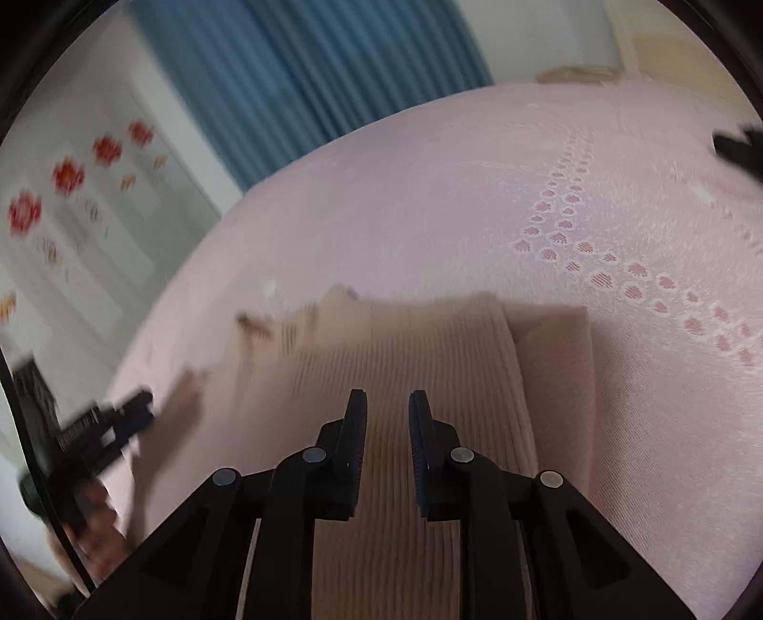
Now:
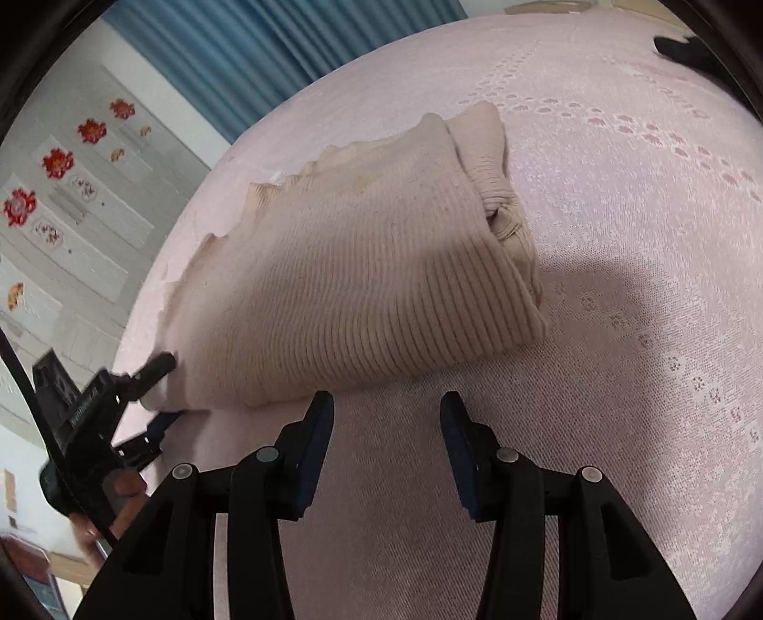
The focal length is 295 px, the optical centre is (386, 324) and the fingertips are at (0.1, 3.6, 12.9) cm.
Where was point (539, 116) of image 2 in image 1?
[628, 308]
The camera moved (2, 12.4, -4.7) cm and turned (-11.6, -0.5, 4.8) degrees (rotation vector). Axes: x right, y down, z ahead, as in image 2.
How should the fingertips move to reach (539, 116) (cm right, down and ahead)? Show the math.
In image 1: (628, 308)
Lens distortion: too large to triangulate
Depth ≈ 17.4 cm
Right of the camera ≈ 12.7 cm
Down from the camera ≈ -17.3 cm
Offset = (right, down, depth) - fingertips = (12.7, -17.3, 17.4) - (0.1, 3.6, 12.9) = (12.6, -20.9, 4.5) cm
If I closed now, would that point be between the fingertips? no
